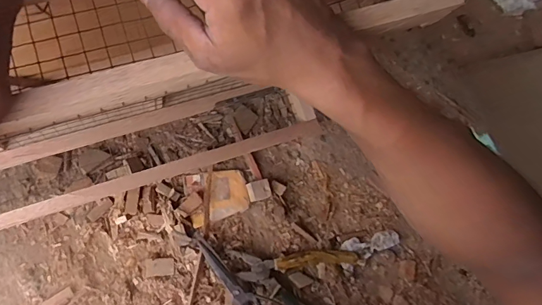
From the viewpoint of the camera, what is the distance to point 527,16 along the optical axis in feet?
2.817

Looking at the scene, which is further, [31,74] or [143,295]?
[143,295]

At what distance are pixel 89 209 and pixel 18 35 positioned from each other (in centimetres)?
39.5

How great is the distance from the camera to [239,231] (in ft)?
2.100

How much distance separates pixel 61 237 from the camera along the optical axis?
577 mm

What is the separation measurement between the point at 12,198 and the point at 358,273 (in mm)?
523

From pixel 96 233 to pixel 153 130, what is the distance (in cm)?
17.9

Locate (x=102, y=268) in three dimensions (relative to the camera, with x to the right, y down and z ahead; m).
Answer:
(-0.245, 0.168, 0.589)

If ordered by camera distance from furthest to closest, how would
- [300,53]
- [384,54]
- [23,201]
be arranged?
[384,54], [23,201], [300,53]

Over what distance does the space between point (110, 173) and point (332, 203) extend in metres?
0.350

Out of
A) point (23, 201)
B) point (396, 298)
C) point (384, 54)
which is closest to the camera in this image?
point (23, 201)

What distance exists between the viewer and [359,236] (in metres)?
0.665

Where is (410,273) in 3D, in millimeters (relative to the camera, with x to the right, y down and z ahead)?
(202, 177, 662)

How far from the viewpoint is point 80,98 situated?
22.9cm

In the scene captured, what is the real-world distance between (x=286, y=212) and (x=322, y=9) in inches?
17.58

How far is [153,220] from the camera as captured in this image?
607 millimetres

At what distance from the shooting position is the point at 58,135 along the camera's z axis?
18.62 inches

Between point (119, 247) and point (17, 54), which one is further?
point (119, 247)

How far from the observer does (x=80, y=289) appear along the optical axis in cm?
56.6

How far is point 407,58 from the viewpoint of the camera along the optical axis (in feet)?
2.520

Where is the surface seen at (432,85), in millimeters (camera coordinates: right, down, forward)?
(281, -120, 755)

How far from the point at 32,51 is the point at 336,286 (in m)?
0.532

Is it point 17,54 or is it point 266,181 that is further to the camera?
point 266,181
